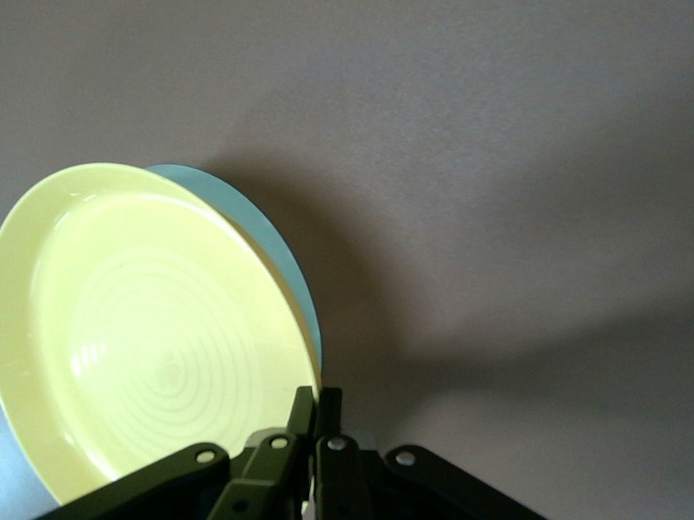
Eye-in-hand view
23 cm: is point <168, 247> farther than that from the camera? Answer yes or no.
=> no
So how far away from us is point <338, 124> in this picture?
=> 18.4 cm
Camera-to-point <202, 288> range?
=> 17.1 cm
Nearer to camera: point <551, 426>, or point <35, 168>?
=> point <551, 426>
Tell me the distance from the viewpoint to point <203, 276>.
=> 17.0 cm
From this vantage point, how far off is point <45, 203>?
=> 17.2 cm
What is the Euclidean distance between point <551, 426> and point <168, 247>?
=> 17.5 cm
